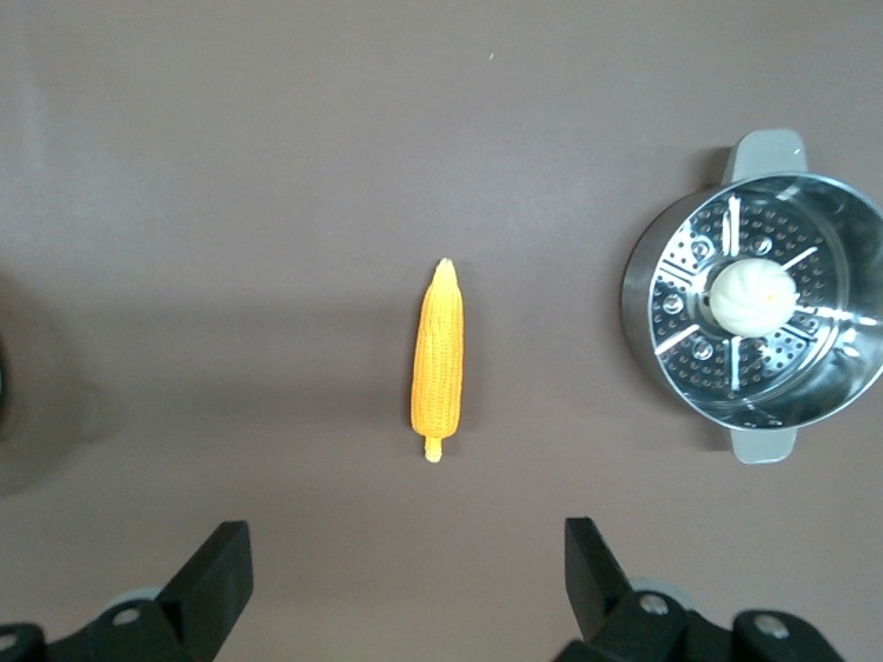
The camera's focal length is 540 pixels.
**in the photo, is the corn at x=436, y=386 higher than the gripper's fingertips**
yep

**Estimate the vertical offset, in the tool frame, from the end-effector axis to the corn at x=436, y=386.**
3.6cm down

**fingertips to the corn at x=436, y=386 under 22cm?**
nope

